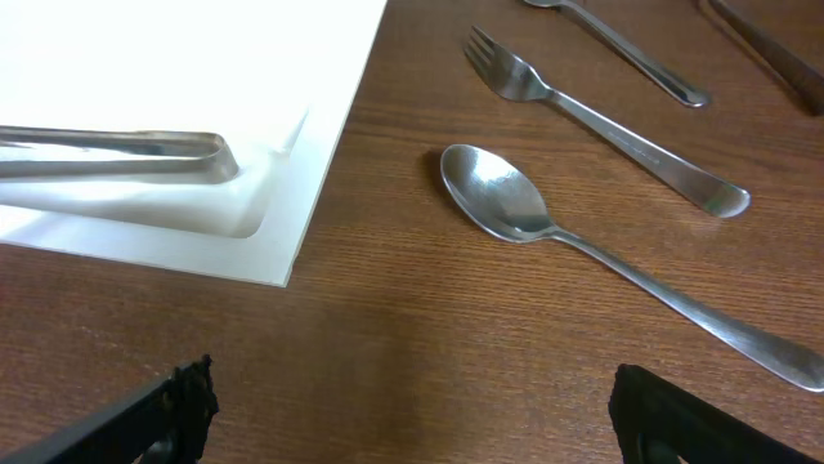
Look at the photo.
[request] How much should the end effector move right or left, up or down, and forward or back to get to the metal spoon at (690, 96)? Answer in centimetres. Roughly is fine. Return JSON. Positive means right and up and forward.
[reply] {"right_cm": 18, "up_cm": 4, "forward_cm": 21}
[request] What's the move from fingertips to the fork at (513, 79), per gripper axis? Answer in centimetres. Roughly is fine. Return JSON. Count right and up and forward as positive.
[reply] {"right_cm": 7, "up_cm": 5, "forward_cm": 21}
